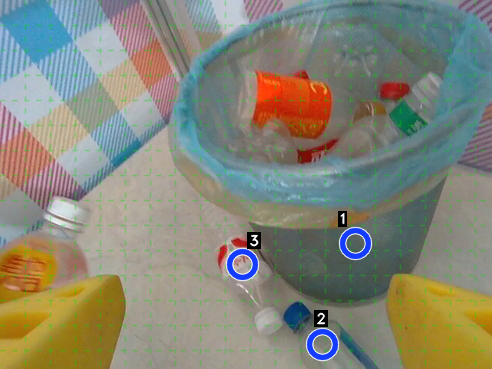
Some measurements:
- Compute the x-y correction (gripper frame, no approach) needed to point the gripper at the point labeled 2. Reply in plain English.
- You'd go 77 millimetres right and 263 millimetres down.
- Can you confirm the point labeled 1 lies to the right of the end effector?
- Yep
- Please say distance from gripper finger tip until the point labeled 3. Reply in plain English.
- 343 millimetres from the fingertips.
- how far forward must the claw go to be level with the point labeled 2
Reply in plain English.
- 173 millimetres ahead.
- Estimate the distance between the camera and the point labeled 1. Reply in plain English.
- Close to 299 millimetres.
